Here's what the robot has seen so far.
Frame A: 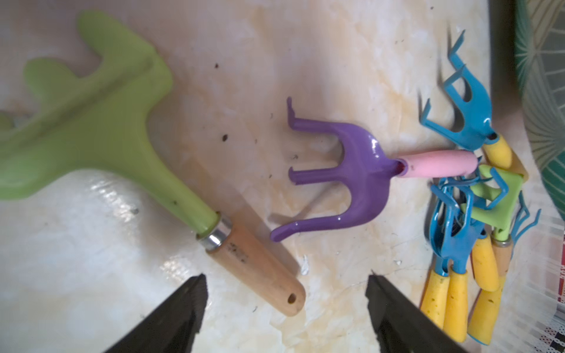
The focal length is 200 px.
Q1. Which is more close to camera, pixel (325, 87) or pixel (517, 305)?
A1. Pixel (325, 87)

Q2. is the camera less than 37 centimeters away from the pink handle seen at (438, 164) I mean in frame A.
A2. Yes

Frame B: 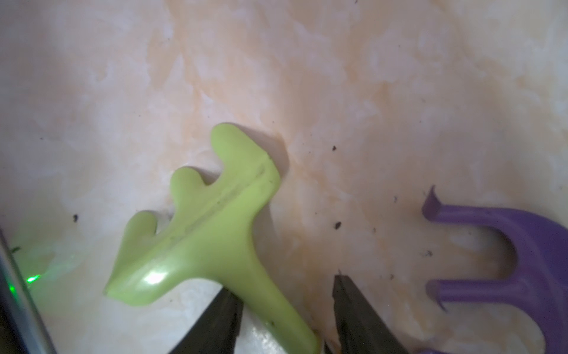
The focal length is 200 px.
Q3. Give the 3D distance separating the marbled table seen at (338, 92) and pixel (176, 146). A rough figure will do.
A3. 9 centimeters

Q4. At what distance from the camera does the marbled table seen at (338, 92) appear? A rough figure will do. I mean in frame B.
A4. 10 centimeters

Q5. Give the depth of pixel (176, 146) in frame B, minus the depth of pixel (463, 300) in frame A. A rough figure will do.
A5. -15 centimeters

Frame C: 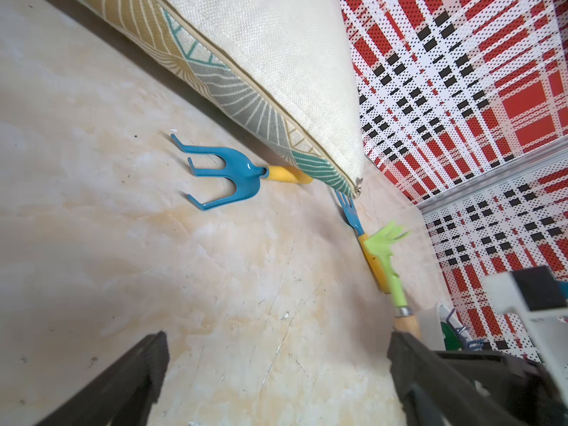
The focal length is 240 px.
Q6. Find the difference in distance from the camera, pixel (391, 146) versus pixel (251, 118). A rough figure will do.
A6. 50 centimeters

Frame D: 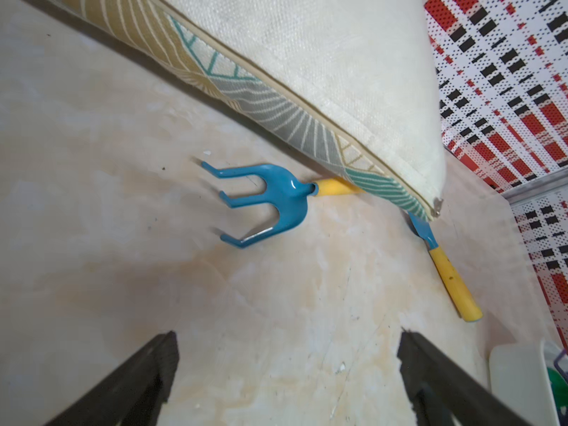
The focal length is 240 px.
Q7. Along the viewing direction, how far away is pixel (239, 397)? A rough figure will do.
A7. 17 centimeters

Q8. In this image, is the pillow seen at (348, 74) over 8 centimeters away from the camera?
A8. Yes

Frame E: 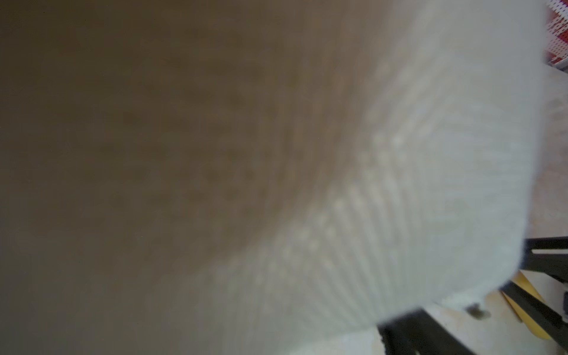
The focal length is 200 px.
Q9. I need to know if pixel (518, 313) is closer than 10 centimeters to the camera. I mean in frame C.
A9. No

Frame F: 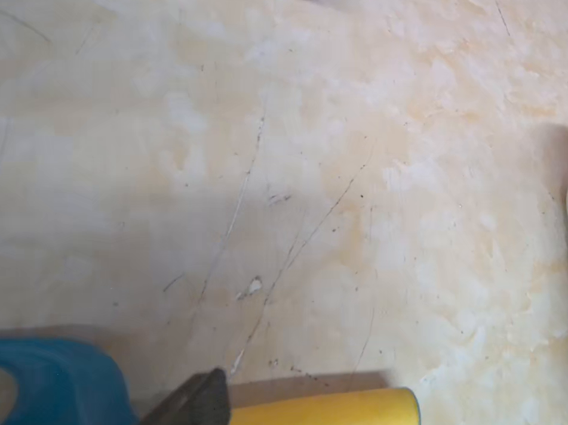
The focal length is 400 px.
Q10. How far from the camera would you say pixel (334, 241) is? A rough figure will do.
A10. 23 centimeters

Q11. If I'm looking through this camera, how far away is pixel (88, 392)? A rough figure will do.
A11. 18 centimeters

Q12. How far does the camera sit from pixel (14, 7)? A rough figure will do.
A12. 22 centimeters

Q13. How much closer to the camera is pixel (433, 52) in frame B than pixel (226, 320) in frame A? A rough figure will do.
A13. 4 centimeters

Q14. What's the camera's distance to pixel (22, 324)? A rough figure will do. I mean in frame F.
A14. 19 centimeters

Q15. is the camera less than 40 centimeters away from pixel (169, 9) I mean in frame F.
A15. Yes

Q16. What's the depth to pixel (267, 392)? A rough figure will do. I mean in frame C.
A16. 21 centimeters

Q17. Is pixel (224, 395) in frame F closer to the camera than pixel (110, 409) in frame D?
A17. No

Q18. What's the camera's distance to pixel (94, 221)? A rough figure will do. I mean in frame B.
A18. 10 centimeters

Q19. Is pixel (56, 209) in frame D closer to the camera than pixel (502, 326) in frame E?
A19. Yes

